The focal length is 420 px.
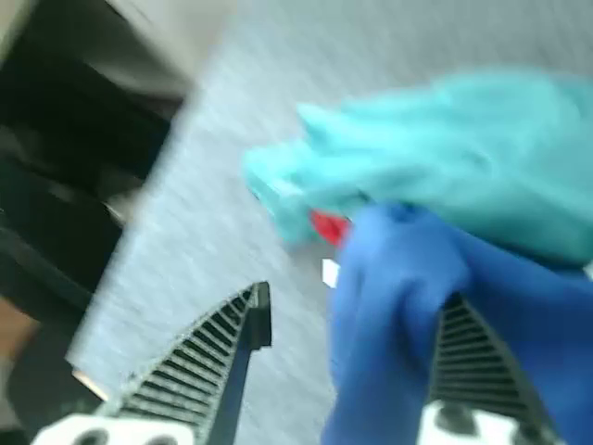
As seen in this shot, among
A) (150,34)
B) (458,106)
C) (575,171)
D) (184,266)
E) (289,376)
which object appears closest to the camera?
(575,171)

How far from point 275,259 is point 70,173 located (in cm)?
122.5

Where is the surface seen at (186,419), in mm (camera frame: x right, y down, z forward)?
(-21, 38, 80)

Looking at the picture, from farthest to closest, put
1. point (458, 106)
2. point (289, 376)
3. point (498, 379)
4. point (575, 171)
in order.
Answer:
1. point (289, 376)
2. point (458, 106)
3. point (575, 171)
4. point (498, 379)

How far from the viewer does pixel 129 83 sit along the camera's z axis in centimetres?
150.0

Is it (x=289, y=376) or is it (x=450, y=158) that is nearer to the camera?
(x=450, y=158)

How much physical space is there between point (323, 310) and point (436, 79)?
0.21 meters

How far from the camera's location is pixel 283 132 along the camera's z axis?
39.6cm

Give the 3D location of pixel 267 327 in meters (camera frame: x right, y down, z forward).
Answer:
(-0.008, 0.030, 0.122)

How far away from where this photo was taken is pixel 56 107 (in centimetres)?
105.4

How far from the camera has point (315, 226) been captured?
327mm

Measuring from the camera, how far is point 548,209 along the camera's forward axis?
0.642 feet

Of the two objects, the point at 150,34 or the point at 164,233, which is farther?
the point at 150,34

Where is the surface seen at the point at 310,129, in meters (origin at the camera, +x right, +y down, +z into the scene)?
(0.011, -0.063, 0.281)

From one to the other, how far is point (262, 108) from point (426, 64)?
15.7cm

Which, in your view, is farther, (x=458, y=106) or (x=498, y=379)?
(x=458, y=106)

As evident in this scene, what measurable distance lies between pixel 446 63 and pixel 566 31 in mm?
85

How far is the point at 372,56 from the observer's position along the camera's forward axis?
37.7cm

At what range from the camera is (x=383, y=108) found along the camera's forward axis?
10.42 inches

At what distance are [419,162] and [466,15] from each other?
205 mm

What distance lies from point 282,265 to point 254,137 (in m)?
0.13

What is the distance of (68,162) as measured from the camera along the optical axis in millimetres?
1278

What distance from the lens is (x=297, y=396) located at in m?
0.32
